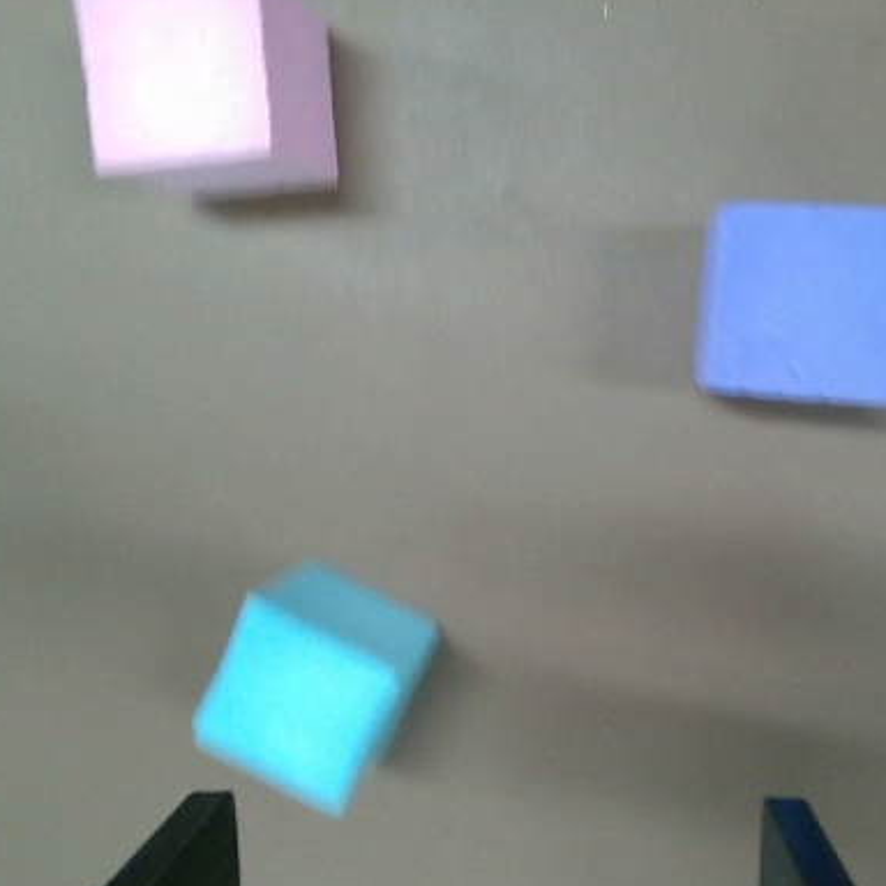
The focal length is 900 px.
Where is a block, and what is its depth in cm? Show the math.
Position in the image: (204, 56)
Edge pixels: (85, 92), (329, 67)
Size in the image = sqrt((329 - 85)^2 + (92 - 67)^2) = 245 px
Real size: about 8.4 cm
Depth = focal length * real size / size in the image = 900 * 8.4 / 245 = 30.9 cm
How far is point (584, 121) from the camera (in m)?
0.345
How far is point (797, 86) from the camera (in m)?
0.335
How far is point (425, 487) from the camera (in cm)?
37.5
